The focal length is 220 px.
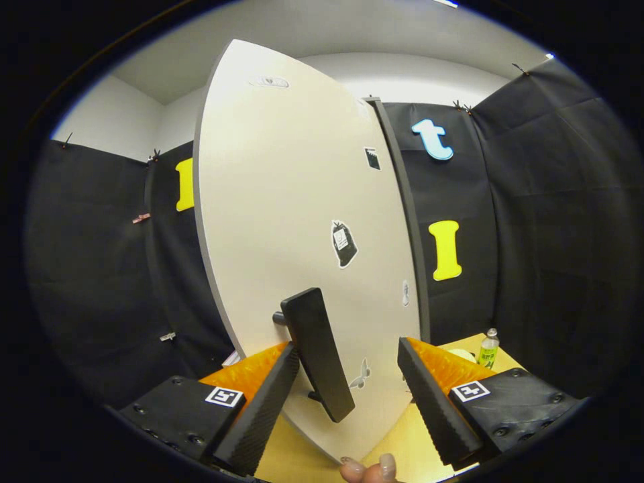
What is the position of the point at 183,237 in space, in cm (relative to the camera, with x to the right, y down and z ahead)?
(-72.6, -3.4, 98.5)

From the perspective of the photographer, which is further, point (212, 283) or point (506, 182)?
point (506, 182)

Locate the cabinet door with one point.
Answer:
(286, 200)

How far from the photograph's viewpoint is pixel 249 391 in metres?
0.078

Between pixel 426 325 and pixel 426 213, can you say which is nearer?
pixel 426 325

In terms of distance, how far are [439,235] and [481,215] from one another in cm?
29.9

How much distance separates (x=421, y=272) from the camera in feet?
1.283

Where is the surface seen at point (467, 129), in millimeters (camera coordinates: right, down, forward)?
(835, -795, 933)

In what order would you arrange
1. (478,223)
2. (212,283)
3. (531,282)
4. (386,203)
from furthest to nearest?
(478,223)
(531,282)
(386,203)
(212,283)

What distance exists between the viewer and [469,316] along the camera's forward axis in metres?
0.943

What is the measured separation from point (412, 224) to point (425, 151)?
828 mm

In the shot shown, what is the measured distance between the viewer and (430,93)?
3.239 ft

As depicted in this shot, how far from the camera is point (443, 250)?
0.959 m

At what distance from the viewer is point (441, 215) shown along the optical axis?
3.138 ft

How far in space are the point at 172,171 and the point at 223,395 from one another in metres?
1.401

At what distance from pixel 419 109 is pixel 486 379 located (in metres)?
1.405

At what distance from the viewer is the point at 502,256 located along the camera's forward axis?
2.906 ft

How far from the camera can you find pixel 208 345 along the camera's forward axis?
0.934 m
